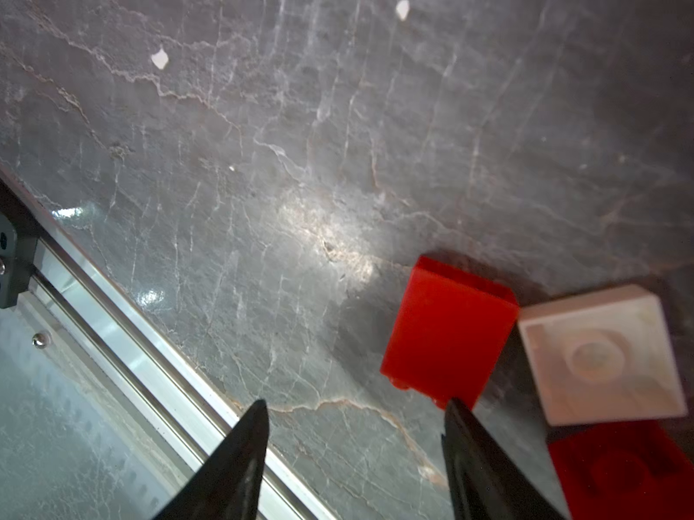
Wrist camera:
the loose white brick near (600,355) vert. offset from the gripper's centerline, wrist cam (m; positive means up)	+0.028
pre-approach fingertip alignment for the loose red brick near (444,333) (m; use signs: + is right and up)	[+0.030, +0.026]
required lateral move for the loose white brick near (600,355)	right
the loose red brick near (444,333) forward separation from the gripper tips along the gripper's axis (m)	0.008
